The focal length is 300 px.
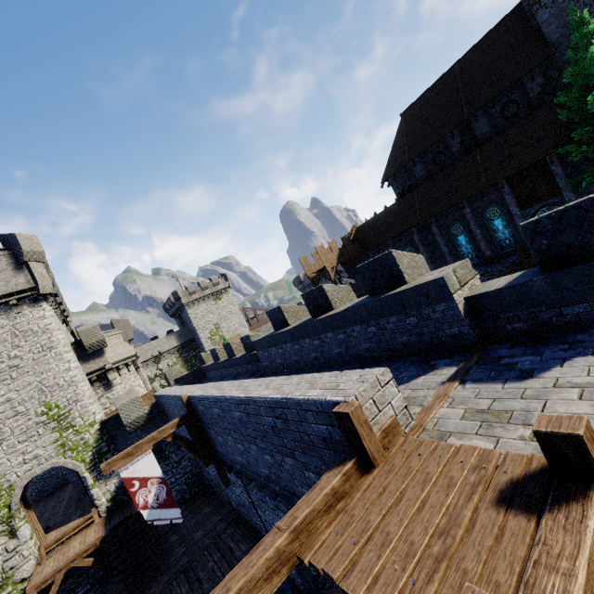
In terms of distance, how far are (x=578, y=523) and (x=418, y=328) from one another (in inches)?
200

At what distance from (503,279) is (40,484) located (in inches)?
1647

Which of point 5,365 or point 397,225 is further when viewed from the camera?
point 397,225

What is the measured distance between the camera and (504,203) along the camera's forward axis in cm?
2294

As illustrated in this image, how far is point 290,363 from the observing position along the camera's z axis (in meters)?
12.2

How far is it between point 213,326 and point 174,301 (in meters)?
8.46

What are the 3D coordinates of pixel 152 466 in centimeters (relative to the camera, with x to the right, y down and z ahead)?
(-515, 605, 1060)

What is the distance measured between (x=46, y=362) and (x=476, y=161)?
33.8 meters

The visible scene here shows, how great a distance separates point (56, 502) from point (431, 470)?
34312 mm

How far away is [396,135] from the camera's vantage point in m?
31.8

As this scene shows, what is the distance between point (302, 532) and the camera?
3.24m

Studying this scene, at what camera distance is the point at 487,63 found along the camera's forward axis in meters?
24.1

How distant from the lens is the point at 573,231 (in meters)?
4.93

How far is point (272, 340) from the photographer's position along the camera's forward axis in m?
12.7

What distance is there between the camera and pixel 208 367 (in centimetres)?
2227

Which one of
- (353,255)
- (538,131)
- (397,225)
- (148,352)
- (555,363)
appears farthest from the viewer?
(148,352)

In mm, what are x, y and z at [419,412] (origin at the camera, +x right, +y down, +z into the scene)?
(2051, 1942, 4992)

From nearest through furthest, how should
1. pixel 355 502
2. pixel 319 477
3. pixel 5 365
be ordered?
pixel 355 502, pixel 319 477, pixel 5 365

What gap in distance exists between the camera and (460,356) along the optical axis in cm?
621

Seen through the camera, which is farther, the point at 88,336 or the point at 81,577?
the point at 88,336

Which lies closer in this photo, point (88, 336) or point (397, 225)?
point (88, 336)

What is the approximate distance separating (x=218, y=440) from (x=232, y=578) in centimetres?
847

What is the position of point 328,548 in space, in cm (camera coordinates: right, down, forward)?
(32, 257, 303)
